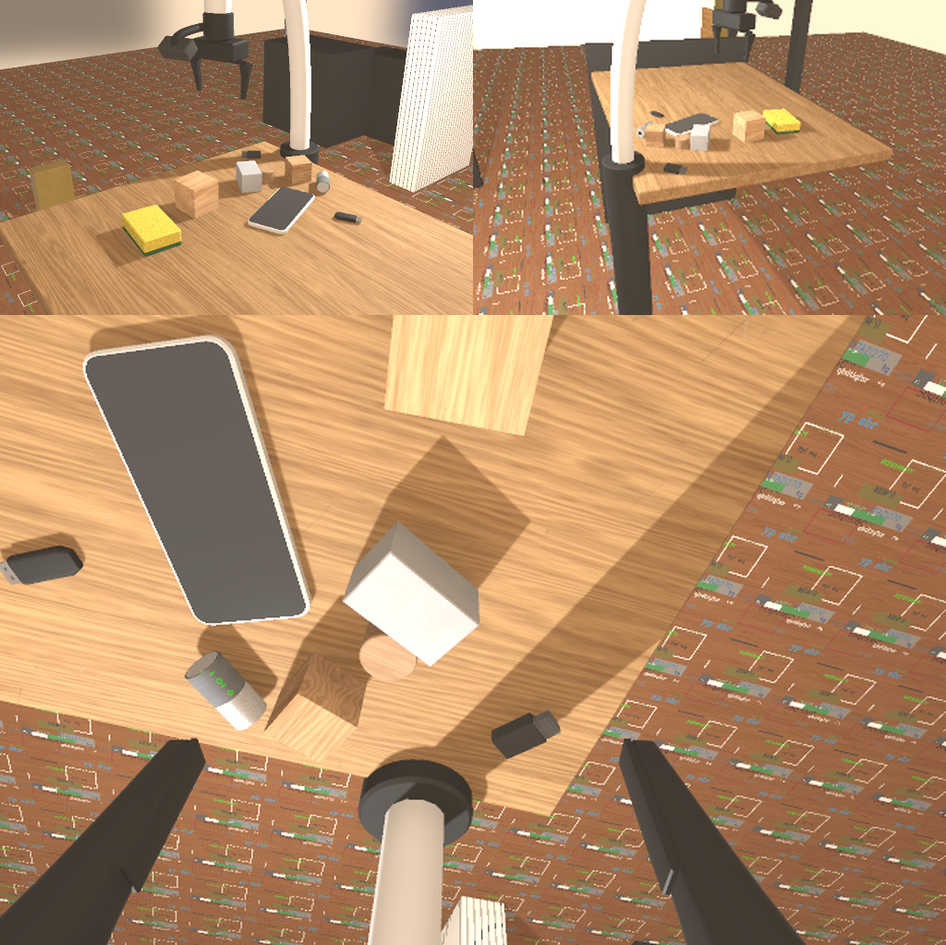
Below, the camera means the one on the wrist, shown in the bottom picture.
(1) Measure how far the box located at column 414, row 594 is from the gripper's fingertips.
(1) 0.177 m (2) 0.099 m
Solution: (1) 0.177 m
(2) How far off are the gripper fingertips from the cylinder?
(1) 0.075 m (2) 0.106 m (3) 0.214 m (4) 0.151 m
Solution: (3) 0.214 m
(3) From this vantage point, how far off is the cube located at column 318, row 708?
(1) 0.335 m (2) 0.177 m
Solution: (1) 0.335 m
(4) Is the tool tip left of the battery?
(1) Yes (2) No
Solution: (2) No
